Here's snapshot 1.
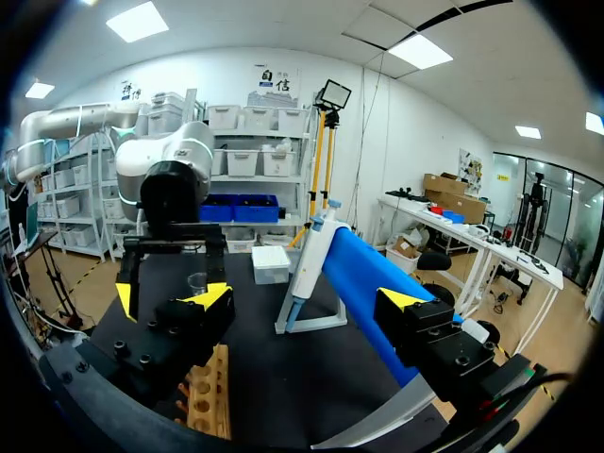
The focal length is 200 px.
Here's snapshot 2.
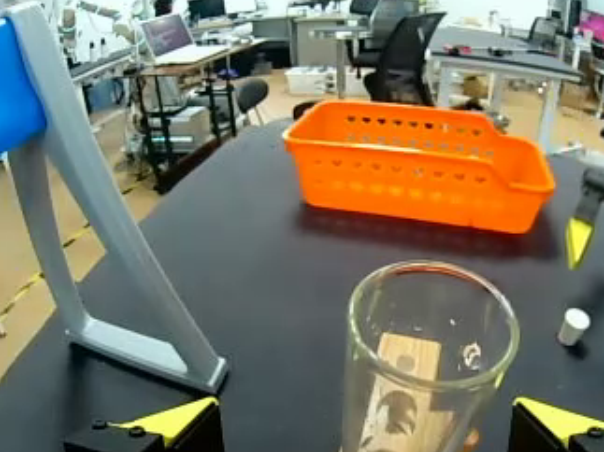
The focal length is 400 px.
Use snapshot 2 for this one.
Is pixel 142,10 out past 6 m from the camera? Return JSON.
{"answer": false}

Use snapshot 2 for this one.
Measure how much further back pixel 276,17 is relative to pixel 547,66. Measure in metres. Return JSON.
{"answer_m": 3.16}

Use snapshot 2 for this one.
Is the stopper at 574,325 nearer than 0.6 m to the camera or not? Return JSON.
{"answer": true}

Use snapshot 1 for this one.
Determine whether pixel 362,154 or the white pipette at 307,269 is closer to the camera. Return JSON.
{"answer": "white pipette at 307,269"}

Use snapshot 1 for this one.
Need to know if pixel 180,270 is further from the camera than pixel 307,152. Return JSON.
{"answer": false}

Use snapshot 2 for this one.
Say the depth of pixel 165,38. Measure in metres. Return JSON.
{"answer_m": 1.87}

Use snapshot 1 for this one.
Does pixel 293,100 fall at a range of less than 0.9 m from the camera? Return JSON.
{"answer": false}

